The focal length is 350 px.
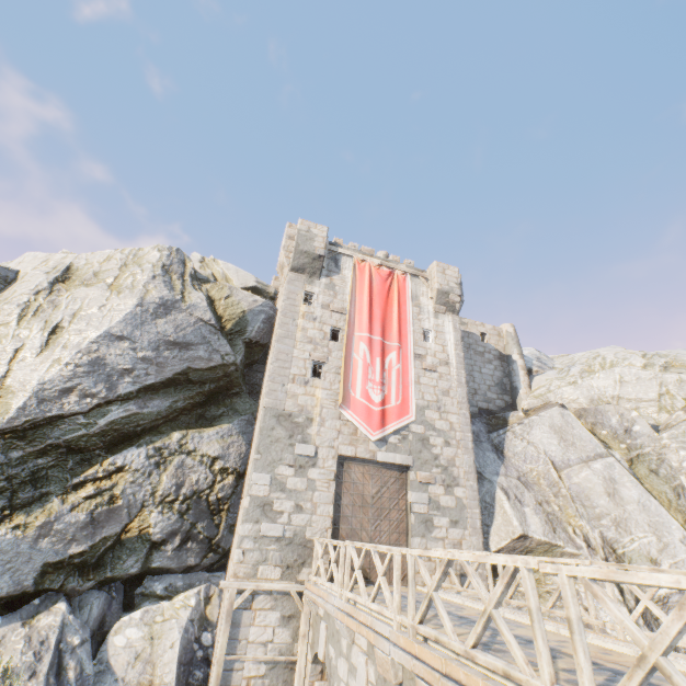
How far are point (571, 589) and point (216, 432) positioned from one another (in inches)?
481

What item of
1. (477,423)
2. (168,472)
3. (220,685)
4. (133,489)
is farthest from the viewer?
(477,423)

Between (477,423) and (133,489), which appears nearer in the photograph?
(133,489)

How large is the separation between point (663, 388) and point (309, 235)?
20043mm

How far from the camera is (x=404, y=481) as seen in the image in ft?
44.8

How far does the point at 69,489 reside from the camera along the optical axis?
10130 millimetres

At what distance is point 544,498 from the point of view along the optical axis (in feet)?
50.1

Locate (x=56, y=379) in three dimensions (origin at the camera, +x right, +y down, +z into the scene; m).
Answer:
(-8.66, 1.11, 10.60)

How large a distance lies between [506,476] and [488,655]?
45.2 ft

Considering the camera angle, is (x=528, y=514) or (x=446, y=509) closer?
(x=446, y=509)

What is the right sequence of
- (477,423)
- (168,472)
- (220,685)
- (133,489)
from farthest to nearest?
(477,423), (168,472), (133,489), (220,685)

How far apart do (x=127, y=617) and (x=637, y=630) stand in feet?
41.0

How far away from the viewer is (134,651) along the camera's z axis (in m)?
9.48

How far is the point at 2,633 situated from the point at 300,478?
802 cm

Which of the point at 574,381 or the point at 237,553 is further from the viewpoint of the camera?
the point at 574,381

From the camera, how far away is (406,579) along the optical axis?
39.8 feet

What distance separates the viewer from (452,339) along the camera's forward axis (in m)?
17.4

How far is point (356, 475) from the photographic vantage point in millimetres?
13157

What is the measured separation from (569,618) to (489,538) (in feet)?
41.7

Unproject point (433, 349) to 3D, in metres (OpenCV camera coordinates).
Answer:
(4.33, 0.29, 16.81)

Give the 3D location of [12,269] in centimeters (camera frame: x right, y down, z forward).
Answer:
(-1533, -343, 1625)

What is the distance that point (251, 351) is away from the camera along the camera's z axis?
16392 mm

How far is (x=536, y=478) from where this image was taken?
634 inches
